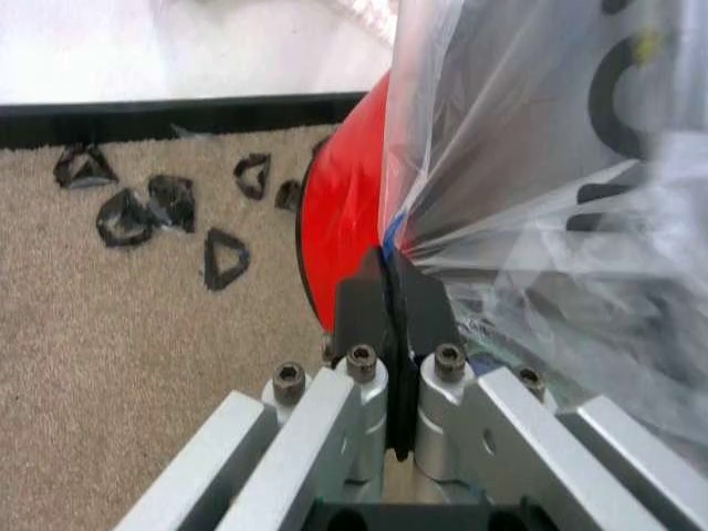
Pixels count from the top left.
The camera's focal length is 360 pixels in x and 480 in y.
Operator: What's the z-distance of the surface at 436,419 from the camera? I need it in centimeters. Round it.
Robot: About 9 cm
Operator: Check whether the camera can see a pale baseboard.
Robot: No
